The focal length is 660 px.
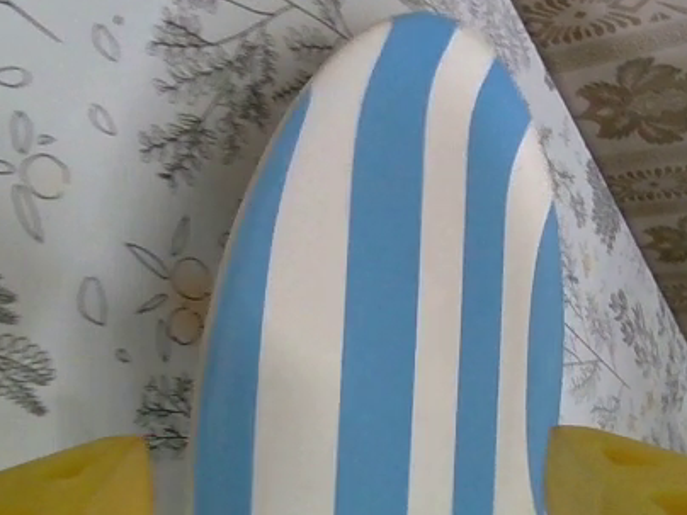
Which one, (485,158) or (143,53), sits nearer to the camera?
(143,53)

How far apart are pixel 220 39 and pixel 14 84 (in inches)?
1.98

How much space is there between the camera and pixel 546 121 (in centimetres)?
29.9

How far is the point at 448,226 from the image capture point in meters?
0.193

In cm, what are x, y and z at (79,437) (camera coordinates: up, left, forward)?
(-3.2, 4.7, 11.9)

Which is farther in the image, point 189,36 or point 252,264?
point 189,36

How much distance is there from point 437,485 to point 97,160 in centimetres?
13.2

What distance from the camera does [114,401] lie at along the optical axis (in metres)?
0.124

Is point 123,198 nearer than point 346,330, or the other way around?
point 123,198

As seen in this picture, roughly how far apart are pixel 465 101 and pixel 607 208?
0.660 feet

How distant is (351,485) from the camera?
15.5cm

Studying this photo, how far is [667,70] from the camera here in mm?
333

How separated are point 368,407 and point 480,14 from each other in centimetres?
16.4

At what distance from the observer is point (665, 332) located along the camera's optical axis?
0.448 meters

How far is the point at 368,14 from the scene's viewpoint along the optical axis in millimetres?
193

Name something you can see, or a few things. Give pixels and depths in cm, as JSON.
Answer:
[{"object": "blue-striped plate", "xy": [380, 374], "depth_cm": 16.4}]

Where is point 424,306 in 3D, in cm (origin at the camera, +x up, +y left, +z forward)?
(-1.3, -2.2, 18.3)

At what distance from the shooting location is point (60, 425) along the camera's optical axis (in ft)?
0.380
